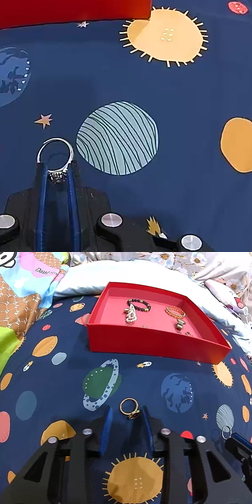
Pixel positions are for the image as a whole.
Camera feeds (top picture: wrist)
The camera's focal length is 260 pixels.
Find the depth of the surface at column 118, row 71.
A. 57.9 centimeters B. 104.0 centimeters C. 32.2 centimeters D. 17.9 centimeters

D.

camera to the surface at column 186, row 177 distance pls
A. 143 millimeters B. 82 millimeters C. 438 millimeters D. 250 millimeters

A.

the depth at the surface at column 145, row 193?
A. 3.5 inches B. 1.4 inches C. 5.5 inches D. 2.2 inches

C.

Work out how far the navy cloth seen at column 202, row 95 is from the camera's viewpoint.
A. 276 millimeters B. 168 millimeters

B.

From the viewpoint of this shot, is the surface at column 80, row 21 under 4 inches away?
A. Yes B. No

B.

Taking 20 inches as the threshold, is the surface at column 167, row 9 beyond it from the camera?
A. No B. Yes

A.

